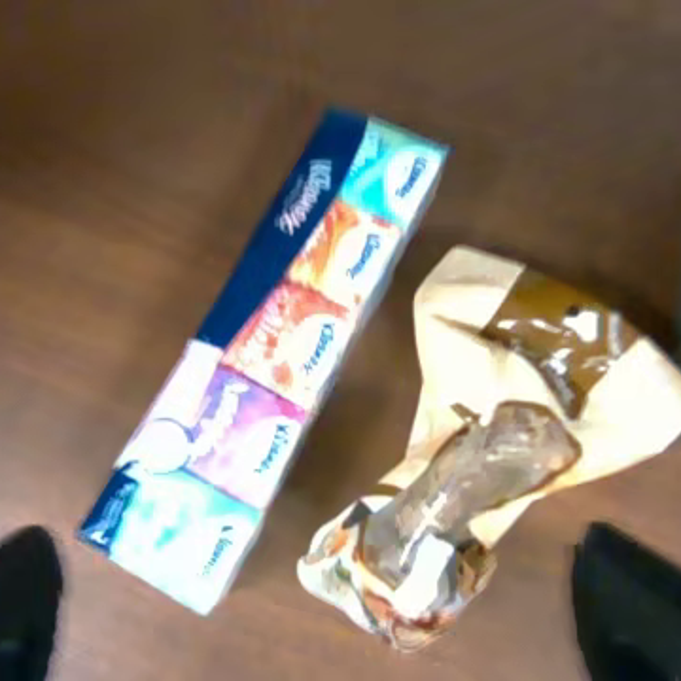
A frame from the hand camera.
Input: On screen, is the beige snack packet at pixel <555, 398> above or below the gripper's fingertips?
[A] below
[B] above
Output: B
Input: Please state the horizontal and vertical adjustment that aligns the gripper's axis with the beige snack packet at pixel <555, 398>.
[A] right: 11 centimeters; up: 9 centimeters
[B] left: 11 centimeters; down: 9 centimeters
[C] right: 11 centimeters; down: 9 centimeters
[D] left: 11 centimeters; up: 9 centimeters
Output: C
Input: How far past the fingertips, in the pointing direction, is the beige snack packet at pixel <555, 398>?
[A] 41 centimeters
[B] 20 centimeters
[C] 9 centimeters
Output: B
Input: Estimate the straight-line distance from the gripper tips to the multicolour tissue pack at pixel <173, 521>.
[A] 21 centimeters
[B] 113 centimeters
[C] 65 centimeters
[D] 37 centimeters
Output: A
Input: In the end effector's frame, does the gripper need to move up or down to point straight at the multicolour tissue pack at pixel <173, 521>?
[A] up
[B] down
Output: B
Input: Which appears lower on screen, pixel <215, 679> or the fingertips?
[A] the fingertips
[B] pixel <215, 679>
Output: B
